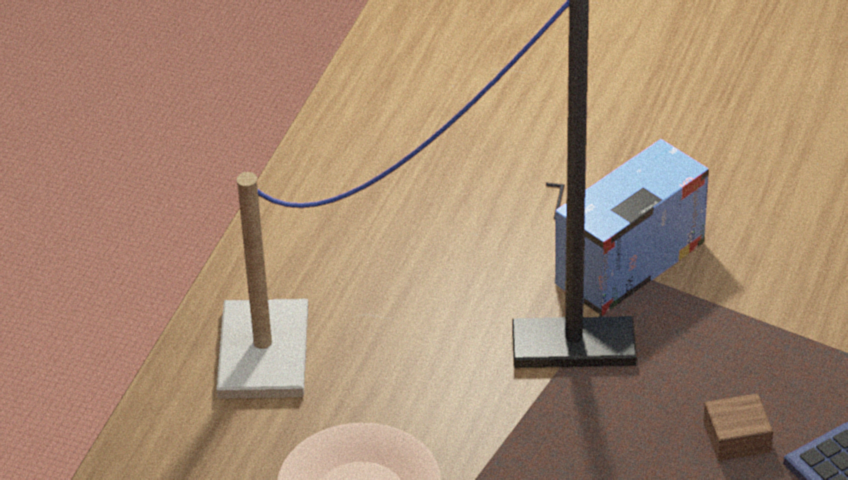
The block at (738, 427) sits 2.3 m from the camera.
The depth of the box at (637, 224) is 2.4 m.
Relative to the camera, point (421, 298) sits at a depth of 2.5 m.
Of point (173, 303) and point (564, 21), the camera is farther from point (173, 303).
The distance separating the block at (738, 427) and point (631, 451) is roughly 0.1 m.
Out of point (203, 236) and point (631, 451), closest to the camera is point (631, 451).
